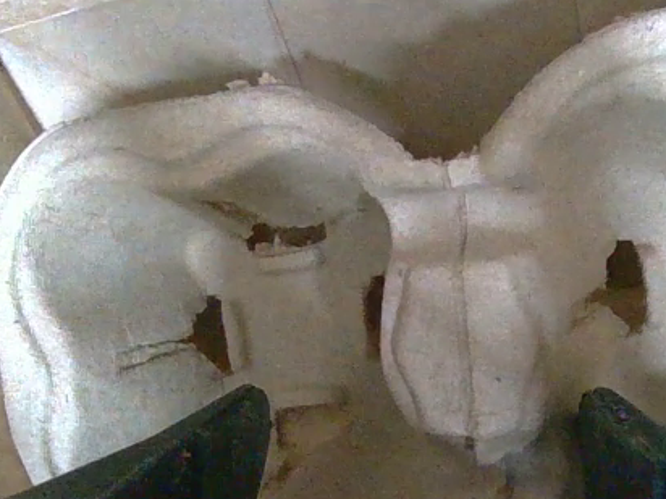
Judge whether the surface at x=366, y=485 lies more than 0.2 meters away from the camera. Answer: No.
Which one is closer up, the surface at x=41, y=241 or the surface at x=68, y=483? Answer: The surface at x=68, y=483.
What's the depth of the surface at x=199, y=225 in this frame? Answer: Approx. 0.160 meters.
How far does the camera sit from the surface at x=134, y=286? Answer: Approx. 0.163 meters.
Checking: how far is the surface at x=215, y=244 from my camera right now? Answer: Approx. 0.161 meters.
